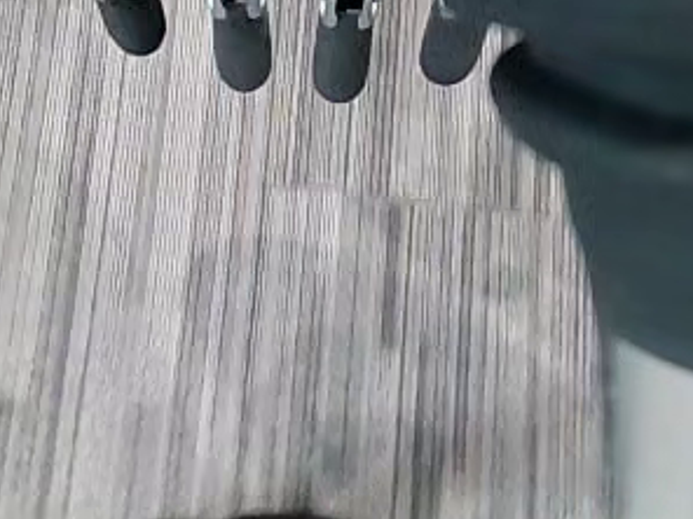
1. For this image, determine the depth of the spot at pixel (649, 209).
The spot at pixel (649, 209) sits about 7 centimeters away.
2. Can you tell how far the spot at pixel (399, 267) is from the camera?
Somewhere near 62 centimeters.
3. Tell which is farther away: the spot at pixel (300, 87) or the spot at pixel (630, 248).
The farther one is the spot at pixel (300, 87).
